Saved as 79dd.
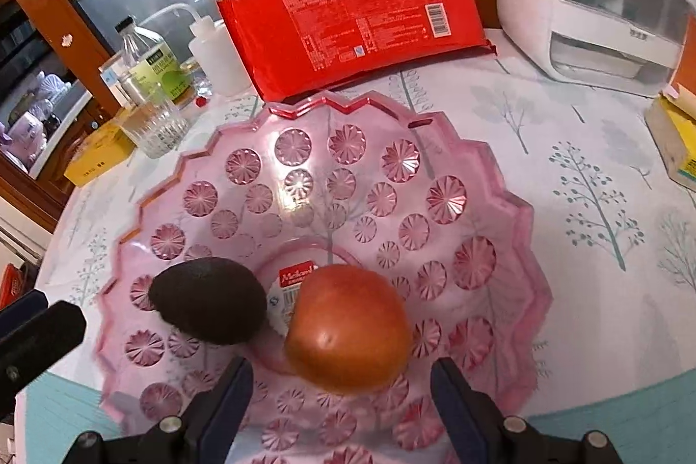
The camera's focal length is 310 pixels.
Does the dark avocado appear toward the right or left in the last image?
Left

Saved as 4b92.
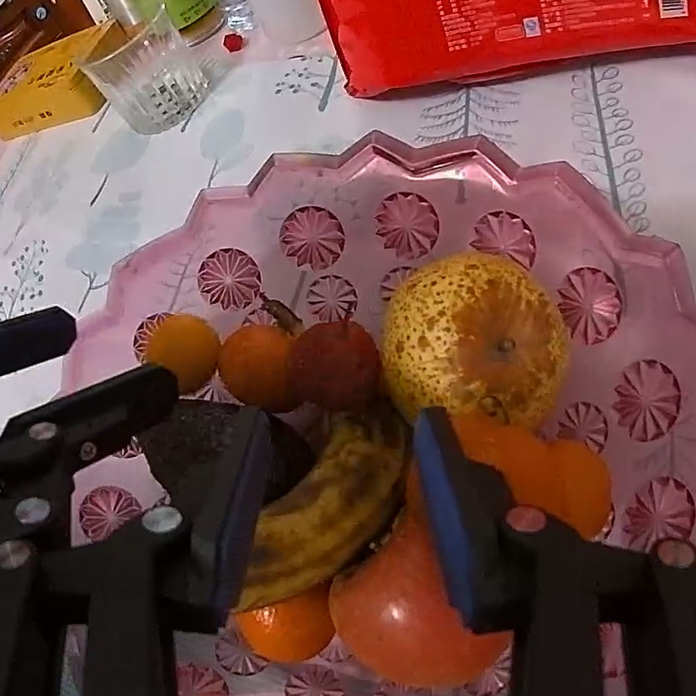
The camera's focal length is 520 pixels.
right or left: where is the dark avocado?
Left

